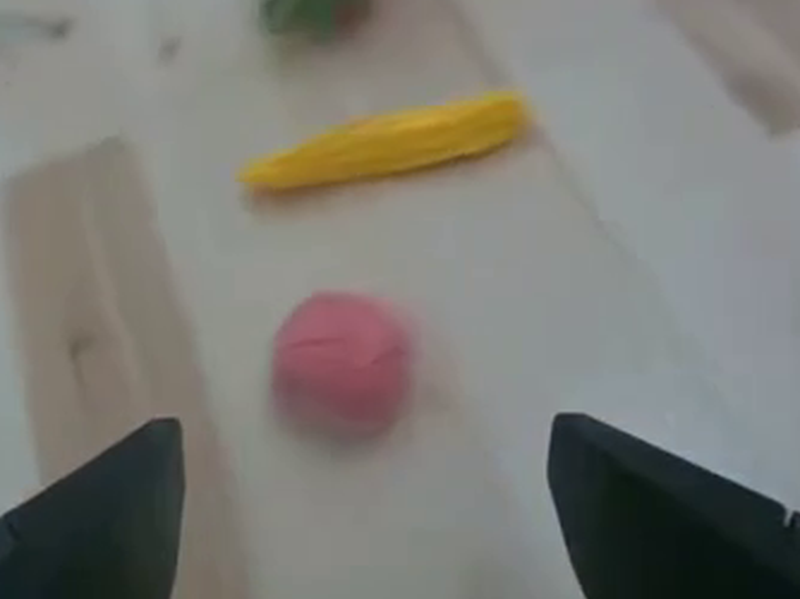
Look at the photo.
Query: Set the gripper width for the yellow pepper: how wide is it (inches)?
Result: 0.6 inches
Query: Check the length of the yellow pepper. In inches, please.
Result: 2.7 inches
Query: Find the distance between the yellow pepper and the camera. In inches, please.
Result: 7.1 inches
